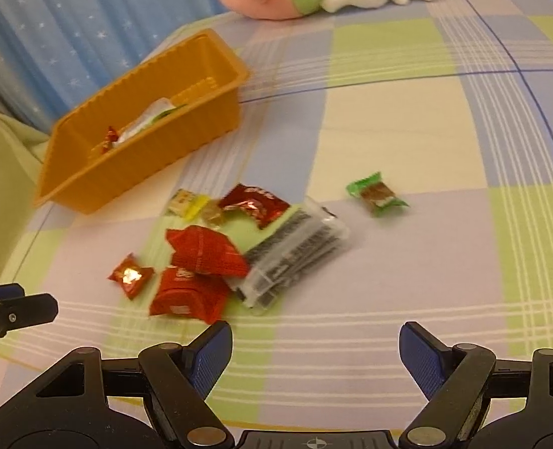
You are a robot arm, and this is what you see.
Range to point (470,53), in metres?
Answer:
0.369 metres
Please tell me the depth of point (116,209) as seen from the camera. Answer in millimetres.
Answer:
395 millimetres
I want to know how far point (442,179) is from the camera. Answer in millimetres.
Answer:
271 millimetres
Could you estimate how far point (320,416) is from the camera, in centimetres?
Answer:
19.4 centimetres
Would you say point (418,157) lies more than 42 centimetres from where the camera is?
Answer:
no
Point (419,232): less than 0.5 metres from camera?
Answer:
yes
